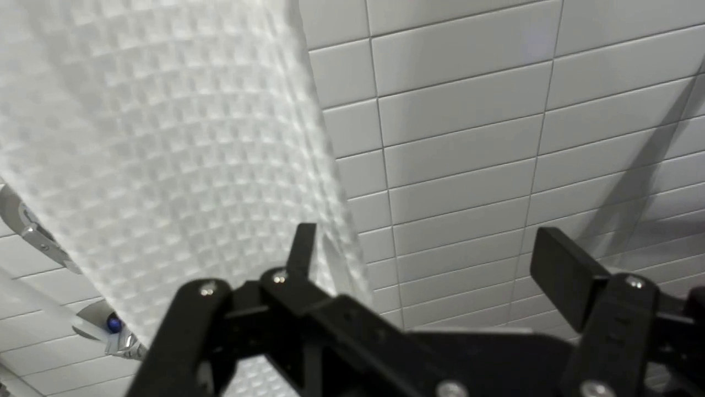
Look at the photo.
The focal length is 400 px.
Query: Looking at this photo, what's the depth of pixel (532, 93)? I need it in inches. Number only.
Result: 21.3
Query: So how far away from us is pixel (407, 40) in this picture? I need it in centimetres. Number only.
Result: 47.3
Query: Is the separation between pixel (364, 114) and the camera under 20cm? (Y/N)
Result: N
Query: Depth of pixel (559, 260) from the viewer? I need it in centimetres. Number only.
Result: 14.2
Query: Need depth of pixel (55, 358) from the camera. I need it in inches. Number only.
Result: 28.7
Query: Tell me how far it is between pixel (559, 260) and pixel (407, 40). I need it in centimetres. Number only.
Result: 39.1
